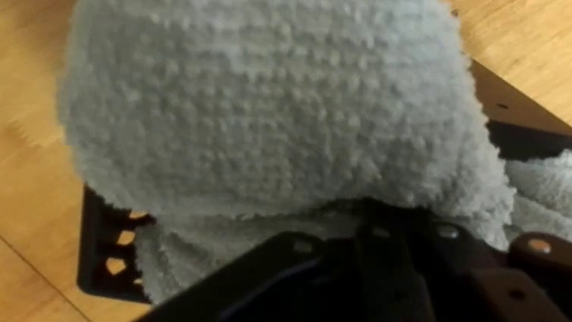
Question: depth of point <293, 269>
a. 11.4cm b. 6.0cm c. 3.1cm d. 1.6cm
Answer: a

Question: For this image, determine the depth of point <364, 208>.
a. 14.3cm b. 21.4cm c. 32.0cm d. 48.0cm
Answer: a

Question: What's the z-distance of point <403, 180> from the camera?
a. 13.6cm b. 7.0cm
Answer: a

